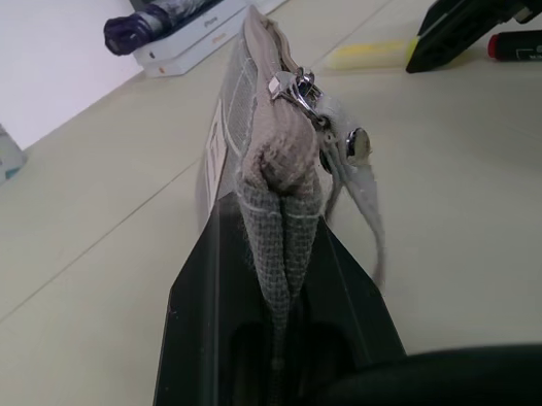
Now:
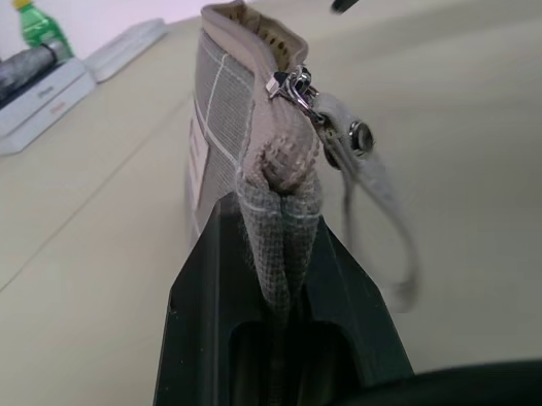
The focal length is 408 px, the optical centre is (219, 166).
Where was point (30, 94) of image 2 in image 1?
[197, 22]
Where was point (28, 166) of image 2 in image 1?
[191, 87]
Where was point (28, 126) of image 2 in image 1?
[192, 52]
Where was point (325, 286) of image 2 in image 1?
on the gripper
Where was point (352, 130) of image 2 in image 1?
on the gripper
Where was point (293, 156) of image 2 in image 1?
moved
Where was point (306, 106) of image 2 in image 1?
on the gripper
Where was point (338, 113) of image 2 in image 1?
on the gripper
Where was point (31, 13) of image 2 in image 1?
out of view
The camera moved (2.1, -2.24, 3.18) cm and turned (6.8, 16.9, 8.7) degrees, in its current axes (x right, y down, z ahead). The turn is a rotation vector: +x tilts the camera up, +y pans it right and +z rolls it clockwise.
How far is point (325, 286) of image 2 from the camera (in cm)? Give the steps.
Same point in image 1: it moves with the camera, so can't triangulate
Estimated depth ≈ 6.2 cm
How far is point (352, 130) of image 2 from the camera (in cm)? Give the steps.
Same point in image 1: it moves with the camera, so can't triangulate
Estimated depth ≈ 7.7 cm
